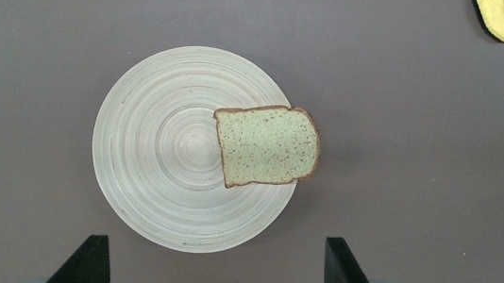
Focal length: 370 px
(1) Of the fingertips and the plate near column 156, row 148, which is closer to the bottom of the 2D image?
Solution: The fingertips.
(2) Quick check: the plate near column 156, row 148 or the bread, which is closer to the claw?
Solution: The bread.
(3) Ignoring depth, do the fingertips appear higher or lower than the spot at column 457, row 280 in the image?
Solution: Higher.
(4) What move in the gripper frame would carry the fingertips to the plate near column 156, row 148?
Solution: Left: 11.9 cm; down: 3.6 cm; forward: 38.5 cm.
